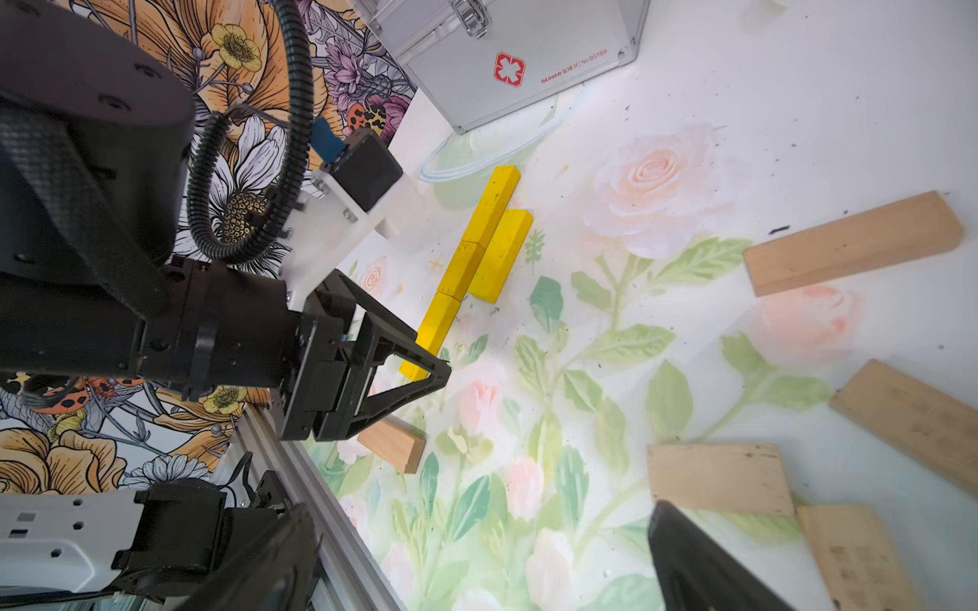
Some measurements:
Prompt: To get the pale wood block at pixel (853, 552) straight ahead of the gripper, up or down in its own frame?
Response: Go down.

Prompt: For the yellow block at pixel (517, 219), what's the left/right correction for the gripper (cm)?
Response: My estimate is 3.4 centimeters right.

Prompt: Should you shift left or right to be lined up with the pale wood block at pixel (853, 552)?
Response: My answer: right.

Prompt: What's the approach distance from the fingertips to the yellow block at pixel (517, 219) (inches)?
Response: That'd be 11.0 inches.

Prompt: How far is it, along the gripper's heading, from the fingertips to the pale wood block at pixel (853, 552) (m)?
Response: Still 0.026 meters.

